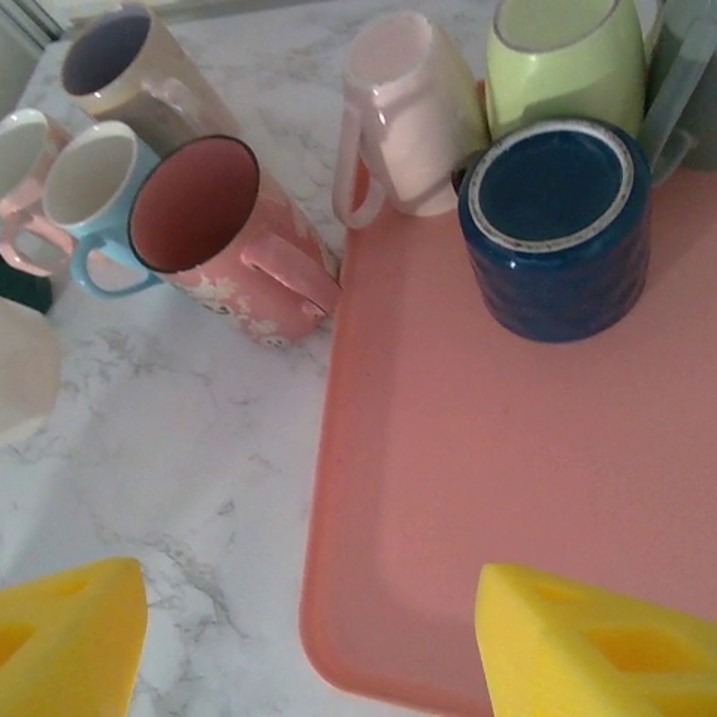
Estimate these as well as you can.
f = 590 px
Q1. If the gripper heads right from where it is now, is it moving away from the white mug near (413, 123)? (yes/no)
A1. no

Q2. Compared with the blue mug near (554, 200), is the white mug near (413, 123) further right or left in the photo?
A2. left

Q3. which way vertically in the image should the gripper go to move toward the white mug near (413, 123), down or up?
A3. up

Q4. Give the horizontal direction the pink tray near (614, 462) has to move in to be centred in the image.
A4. left

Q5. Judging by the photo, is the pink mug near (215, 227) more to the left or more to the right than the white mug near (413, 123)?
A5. left

